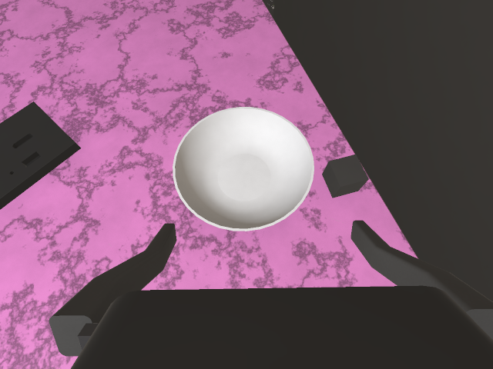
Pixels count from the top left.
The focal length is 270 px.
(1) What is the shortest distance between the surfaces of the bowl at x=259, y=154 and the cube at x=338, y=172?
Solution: Around 2.2 centimeters
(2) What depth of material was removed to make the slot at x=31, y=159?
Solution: Around 0.9 centimeters
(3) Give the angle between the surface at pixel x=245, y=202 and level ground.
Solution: Around 4 degrees
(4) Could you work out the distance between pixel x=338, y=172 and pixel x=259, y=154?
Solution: Around 11.7 centimeters
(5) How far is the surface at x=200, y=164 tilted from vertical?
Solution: Around 53 degrees
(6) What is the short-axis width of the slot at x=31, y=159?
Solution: Around 1.3 centimeters
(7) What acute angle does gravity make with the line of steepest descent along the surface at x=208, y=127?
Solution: Around 32 degrees
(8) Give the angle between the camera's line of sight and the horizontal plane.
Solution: Around 65 degrees
